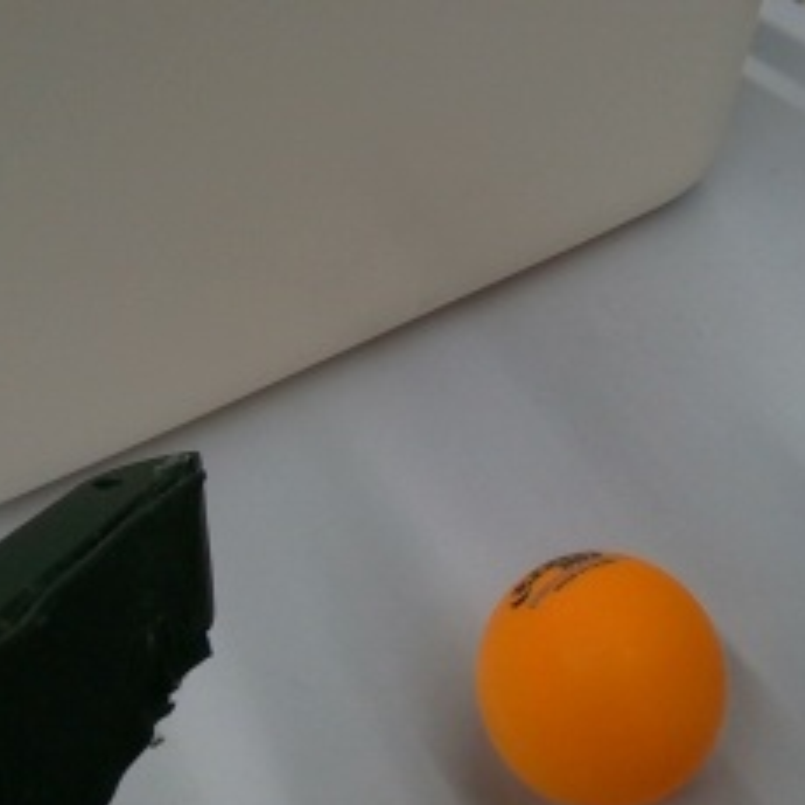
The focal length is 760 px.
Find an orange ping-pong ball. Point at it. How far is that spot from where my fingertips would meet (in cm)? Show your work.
Where the fingertips would meet: at (563, 464), depth ≈ 11.2 cm
Orange ping-pong ball: at (603, 684), depth ≈ 10.9 cm
Forward = object depth - fingertip depth = 10.9 - 11.2 = -0.3 cm
Right of the fingertips ≈ 0.6 cm
Down from the fingertips ≈ 3.1 cm
Straight-line distance = √(forward² + right² + down²) = √((-0.3)² + 0.6² + 3.1²) = 3.2 cm
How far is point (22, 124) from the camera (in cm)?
11.1
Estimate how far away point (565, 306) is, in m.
0.205
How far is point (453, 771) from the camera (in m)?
0.133
